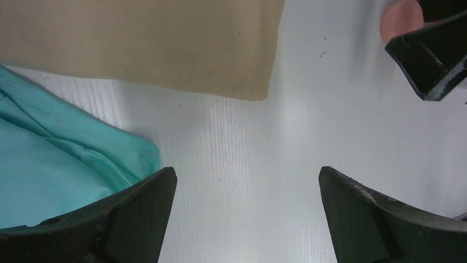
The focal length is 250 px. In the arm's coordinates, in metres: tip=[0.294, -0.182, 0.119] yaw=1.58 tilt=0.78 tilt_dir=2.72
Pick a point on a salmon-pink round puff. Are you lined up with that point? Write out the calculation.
Salmon-pink round puff: pixel (403, 20)
Going straight down, the gripper lands at: (205, 140)
Gap right in the image ≈ 0.237 m
Gap up in the image ≈ 0.130 m
Image right, in the arm's axes = (cos(yaw), sin(yaw)) = (cos(1.58), sin(1.58)) = (-0.009, 1.000)
Image up, in the arm's axes = (-sin(yaw), cos(yaw)) = (-1.000, -0.009)
Move = gap right × image right + gap up × image up = 0.237 × (-0.009, 1.000) + 0.130 × (-1.000, -0.009) = (-0.132, 0.236) m
Target = tip + move = (0.294, -0.182) + (-0.132, 0.236) = (0.162, 0.054) m
Length of the move = √((-0.132)² + 0.236²) = 0.270 m
Lined up (within 0.02 m)? 0.270 ≥ 0.02, so no
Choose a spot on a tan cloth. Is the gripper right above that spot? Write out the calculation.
Tan cloth: pixel (195, 46)
Going straight down, the gripper lands at: (205, 140)
Gap right in the image ≈ -0.010 m
Gap up in the image ≈ 0.085 m
Image right, in the arm's axes = (cos(yaw), sin(yaw)) = (cos(1.58), sin(1.58)) = (-0.009, 1.000)
Image up, in the arm's axes = (-sin(yaw), cos(yaw)) = (-1.000, -0.009)
Move = gap right × image right + gap up × image up = -0.010 × (-0.009, 1.000) + 0.085 × (-1.000, -0.009) = (-0.085, -0.011) m
Target = tip + move = (0.294, -0.182) + (-0.085, -0.011) = (0.209, -0.193) m
Length of the move = √((-0.085)² + (-0.011)²) = 0.086 m
Lined up (within 0.02 m)? 0.086 ≥ 0.02, so no
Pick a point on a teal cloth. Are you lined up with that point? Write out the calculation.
Teal cloth: pixel (72, 160)
Going straight down, the gripper lands at: (205, 140)
Gap right in the image ≈ -0.109 m
Gap up in the image ≈ -0.004 m
Image right, in the arm's axes = (cos(yaw), sin(yaw)) = (cos(1.58), sin(1.58)) = (-0.009, 1.000)
Image up, in the arm's axes = (-sin(yaw), cos(yaw)) = (-1.000, -0.009)
Move = gap right × image right + gap up × image up = -0.109 × (-0.009, 1.000) + (-0.004) × (-1.000, -0.009) = (0.005, -0.109) m
Target = tip + move = (0.294, -0.182) + (0.005, -0.109) = (0.299, -0.291) m
Length of the move = √(0.005² + (-0.109)²) = 0.109 m
Lined up (within 0.02 m)? 0.109 ≥ 0.02, so no
